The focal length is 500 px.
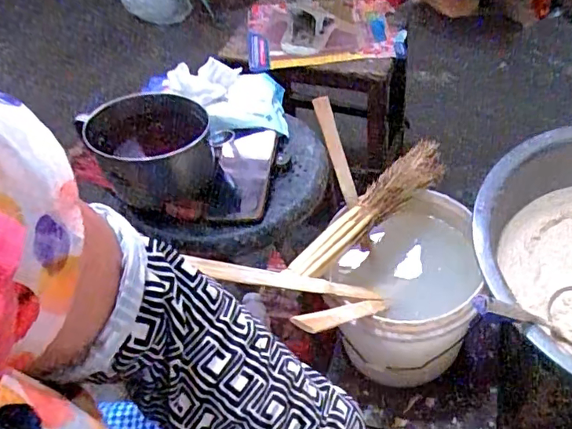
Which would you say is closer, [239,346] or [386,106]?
[239,346]

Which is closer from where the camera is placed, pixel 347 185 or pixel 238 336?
pixel 238 336

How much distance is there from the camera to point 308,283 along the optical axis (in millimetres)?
649

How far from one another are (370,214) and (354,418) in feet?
1.279

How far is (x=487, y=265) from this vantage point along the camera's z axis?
0.685 metres

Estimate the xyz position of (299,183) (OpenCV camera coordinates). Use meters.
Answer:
(0.024, -0.043, 0.726)

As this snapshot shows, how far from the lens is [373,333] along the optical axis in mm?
670

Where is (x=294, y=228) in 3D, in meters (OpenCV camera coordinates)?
(0.017, 0.020, 0.697)

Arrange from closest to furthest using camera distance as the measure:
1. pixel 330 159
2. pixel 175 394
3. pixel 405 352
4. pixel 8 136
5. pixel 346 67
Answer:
pixel 8 136
pixel 175 394
pixel 405 352
pixel 330 159
pixel 346 67

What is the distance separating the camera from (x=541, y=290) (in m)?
0.727

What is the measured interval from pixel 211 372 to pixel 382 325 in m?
0.365

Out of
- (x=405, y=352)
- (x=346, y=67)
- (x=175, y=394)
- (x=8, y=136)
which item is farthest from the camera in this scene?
(x=346, y=67)

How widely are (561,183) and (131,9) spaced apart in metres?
1.868

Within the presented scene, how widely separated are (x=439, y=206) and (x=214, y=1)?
1.616 m

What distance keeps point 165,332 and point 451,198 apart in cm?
55.4

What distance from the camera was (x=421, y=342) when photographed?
2.136ft

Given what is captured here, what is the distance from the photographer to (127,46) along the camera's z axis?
225.6 centimetres

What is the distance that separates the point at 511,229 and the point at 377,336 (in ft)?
1.026

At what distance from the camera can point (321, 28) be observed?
42.43 inches

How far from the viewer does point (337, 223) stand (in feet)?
2.334

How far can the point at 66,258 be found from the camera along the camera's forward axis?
0.253 metres

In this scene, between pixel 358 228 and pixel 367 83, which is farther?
pixel 367 83

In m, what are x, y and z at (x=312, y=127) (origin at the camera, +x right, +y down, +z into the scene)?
(0.047, -0.132, 0.791)
